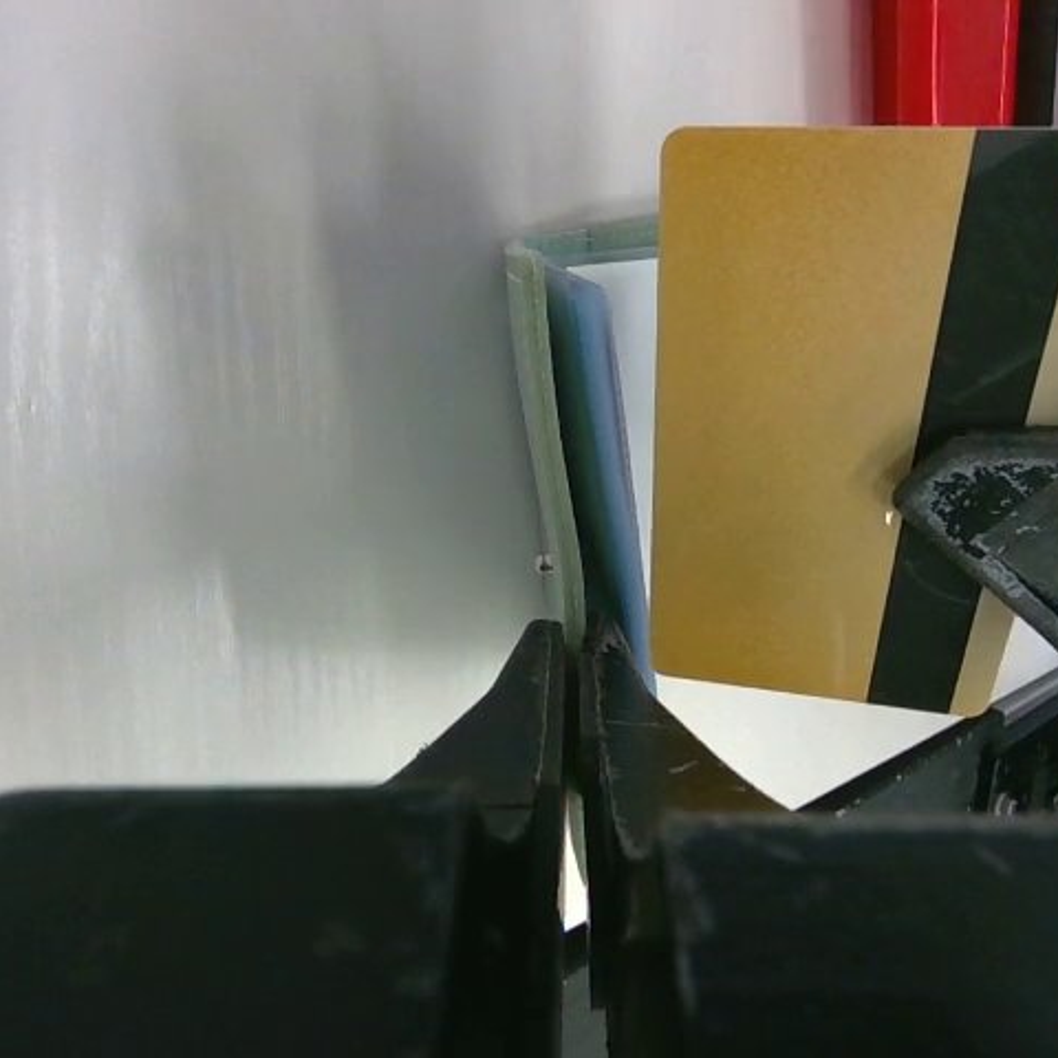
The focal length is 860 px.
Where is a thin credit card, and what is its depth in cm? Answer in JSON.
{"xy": [880, 292], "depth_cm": 10.6}
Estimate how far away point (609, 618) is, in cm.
13.2
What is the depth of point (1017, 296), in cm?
10.2
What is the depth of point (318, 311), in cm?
16.1
